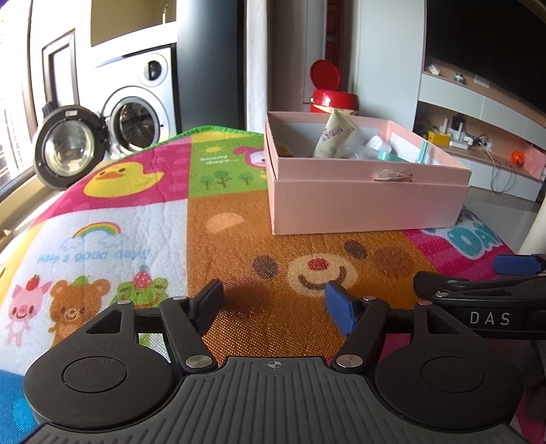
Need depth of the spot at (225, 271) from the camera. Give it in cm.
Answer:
About 17.9 cm
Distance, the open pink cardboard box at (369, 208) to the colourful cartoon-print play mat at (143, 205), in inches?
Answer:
About 8.9 in
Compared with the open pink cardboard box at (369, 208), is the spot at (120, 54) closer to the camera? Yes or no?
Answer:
No
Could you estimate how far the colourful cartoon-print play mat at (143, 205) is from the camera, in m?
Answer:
About 0.252 m
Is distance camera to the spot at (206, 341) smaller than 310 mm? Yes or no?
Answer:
Yes
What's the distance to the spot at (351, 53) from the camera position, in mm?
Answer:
About 1314 mm
